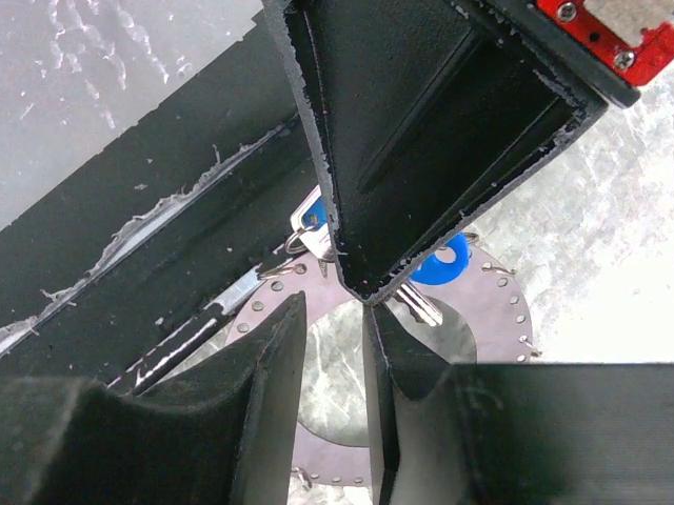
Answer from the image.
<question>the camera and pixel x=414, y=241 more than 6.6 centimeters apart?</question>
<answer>yes</answer>
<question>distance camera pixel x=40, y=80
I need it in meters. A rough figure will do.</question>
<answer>0.27 meters.</answer>
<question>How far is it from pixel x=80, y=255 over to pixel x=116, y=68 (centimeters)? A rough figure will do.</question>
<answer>approx 11 centimeters</answer>
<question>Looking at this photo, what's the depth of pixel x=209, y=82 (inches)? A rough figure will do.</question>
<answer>Approximately 10 inches.</answer>
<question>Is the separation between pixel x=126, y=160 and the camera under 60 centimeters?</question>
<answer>yes</answer>
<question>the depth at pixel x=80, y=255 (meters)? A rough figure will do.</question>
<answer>It's roughly 0.25 meters from the lens.</answer>
